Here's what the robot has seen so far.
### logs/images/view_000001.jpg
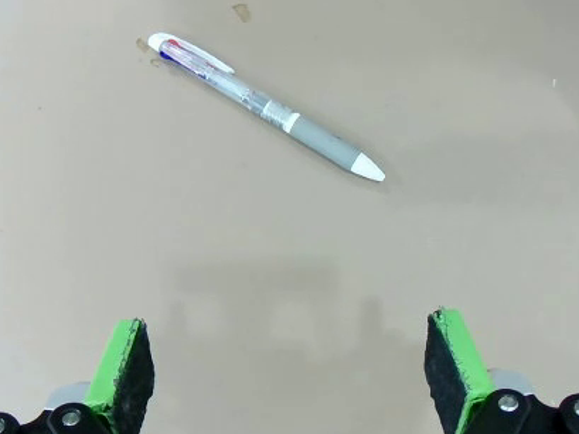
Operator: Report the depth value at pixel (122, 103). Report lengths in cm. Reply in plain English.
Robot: Somewhere near 26.1 cm.
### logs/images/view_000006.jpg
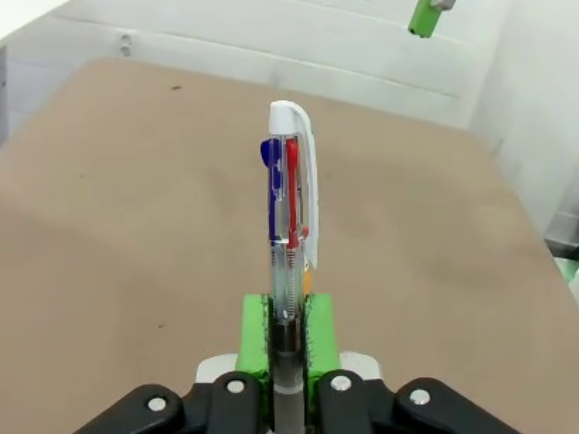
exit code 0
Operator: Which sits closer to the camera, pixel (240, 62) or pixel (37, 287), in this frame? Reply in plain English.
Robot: It's pixel (37, 287).
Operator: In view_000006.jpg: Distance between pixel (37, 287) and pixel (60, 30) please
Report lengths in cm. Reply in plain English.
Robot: I get 148.9 cm.
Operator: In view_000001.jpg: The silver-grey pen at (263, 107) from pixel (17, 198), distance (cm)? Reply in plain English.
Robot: ~15.1 cm
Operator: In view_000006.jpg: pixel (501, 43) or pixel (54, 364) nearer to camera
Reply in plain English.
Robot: That would be pixel (54, 364).
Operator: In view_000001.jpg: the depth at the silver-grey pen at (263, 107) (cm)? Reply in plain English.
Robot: Its depth is about 24.5 cm.
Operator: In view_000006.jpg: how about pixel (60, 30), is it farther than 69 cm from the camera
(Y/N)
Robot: Y
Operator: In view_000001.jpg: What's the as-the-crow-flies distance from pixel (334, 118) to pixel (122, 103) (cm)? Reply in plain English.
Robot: Estimated: 11.3 cm.
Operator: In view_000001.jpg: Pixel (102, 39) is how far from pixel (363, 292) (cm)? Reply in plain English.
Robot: approx 19.7 cm
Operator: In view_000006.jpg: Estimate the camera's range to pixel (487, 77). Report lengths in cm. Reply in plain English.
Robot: Its depth is about 158.4 cm.
